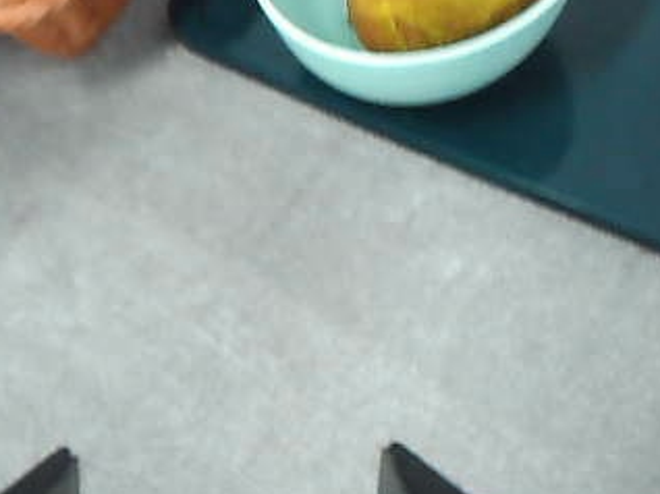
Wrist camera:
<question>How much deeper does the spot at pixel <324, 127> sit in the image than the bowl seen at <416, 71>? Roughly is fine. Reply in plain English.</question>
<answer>Looks like 5 cm.</answer>
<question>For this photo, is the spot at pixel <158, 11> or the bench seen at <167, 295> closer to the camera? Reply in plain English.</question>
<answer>The bench seen at <167, 295> is nearer.</answer>
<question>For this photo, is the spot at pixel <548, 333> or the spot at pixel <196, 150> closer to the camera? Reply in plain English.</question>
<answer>The spot at pixel <548, 333>.</answer>
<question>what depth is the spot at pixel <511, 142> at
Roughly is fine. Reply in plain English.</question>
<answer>36 cm from the camera.</answer>
